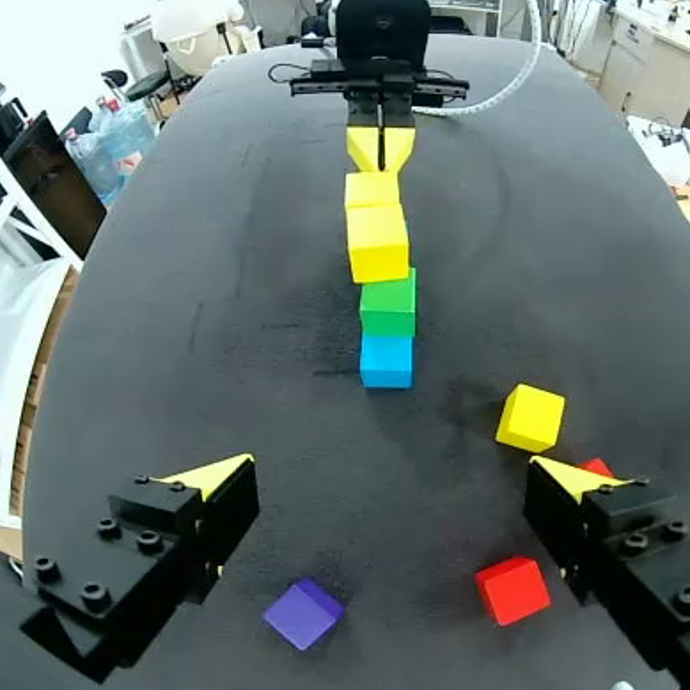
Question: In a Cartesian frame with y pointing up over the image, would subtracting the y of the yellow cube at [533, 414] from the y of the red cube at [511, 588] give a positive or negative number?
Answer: Negative

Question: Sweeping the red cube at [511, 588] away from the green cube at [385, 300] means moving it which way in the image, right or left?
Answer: Right

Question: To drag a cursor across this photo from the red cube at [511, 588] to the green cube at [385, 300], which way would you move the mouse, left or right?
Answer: Left

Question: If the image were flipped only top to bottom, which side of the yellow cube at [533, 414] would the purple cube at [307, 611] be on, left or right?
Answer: Left

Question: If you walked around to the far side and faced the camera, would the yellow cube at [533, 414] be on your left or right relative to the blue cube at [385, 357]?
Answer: Left

